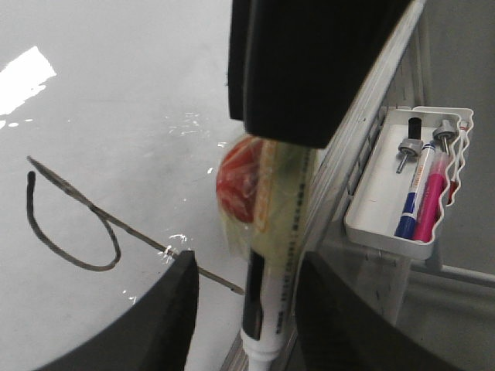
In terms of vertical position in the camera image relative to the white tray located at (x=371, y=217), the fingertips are further down.
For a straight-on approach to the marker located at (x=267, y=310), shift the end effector 0.6 centimeters to the right and 0.9 centimeters down.
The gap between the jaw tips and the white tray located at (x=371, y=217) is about 33.5 centimeters.
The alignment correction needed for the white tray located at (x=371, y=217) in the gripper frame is 14.1 centimeters to the right and 12.5 centimeters down.
